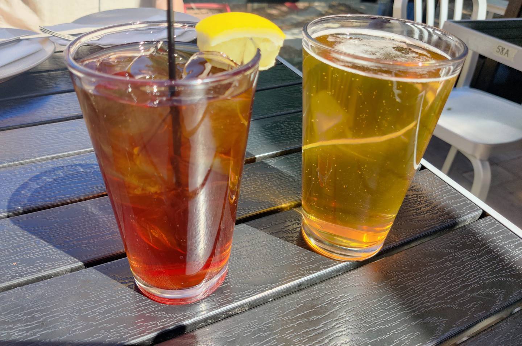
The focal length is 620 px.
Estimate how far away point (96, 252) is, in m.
0.406
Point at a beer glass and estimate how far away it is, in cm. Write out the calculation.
Pixel: (366, 123)
Endpoints: (335, 257), (393, 19)
Size in pixels = √((393 - 335)² + (257 - 19)²) = 245 px
Real size ≈ 15.1 cm
Distance from the camera = focal length · real size / size in pixels = 620 · 15.1 / 245 = 38.2 cm
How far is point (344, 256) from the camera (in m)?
0.416
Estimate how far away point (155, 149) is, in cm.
32.2
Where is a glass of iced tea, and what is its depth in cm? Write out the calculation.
Pixel: (167, 149)
Endpoints: (142, 24), (197, 299)
Size in pixels = √((197 - 142)² + (299 - 24)²) = 280 px
Real size ≈ 15.2 cm
Distance from the camera = focal length · real size / size in pixels = 620 · 15.2 / 280 = 33.7 cm
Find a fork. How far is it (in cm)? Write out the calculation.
Pixel: (57, 34)
Endpoints: (38, 28), (75, 38)
Size in pixels = √((75 - 38)² + (38 - 28)²) = 38 px
Real size ≈ 3.8 cm
Distance from the camera = focal length · real size / size in pixels = 620 · 3.8 / 38 = 62.0 cm
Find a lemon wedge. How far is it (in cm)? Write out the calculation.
Pixel: (240, 37)
Endpoints: (195, 28), (282, 44)
Size in pixels = √((282 - 195)² + (44 - 28)²) = 88 px
Real size ≈ 5.1 cm
Distance from the camera = focal length · real size / size in pixels = 620 · 5.1 / 88 = 35.9 cm
